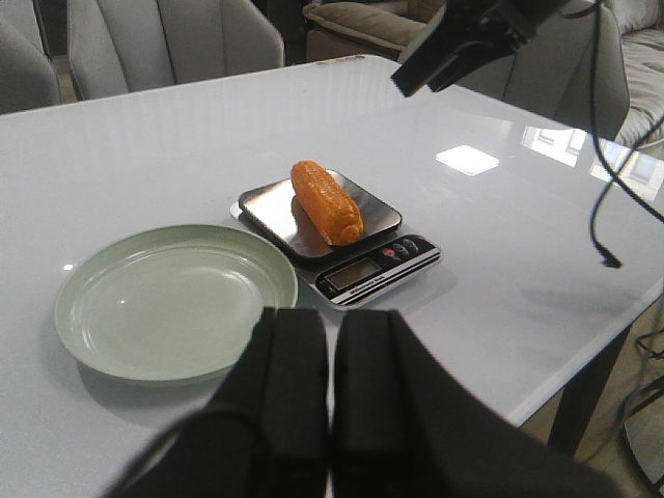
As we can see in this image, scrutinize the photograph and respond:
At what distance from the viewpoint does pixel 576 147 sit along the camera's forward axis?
82.3cm

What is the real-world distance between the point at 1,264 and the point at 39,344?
0.443 ft

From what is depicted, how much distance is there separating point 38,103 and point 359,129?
0.630 metres

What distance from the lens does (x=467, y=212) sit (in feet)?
2.094

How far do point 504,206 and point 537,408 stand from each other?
30.7cm

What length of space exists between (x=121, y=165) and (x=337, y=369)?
666 mm

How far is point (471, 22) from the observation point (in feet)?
1.148

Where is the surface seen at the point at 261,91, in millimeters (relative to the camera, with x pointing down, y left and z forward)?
(-251, 132, 953)

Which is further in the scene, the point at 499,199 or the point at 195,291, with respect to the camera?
the point at 499,199

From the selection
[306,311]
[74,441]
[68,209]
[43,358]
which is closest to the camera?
[306,311]

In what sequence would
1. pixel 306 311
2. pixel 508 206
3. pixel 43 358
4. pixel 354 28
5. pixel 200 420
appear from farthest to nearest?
pixel 354 28
pixel 508 206
pixel 43 358
pixel 306 311
pixel 200 420

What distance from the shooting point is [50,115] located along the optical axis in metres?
0.810

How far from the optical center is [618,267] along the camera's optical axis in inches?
22.28

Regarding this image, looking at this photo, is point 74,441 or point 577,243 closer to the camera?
point 74,441

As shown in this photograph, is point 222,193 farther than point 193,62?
No

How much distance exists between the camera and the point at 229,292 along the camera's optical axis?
0.477 meters

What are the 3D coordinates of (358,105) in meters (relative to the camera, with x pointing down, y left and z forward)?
(-0.219, -0.047, 0.925)

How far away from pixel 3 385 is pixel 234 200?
12.31 inches

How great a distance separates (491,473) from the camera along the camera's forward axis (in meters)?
0.061

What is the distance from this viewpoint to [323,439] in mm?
74

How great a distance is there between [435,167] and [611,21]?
59.6 cm

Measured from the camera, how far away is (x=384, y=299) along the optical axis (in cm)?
49.3

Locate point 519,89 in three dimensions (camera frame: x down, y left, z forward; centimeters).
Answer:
(-31.1, -42.7, 117.1)
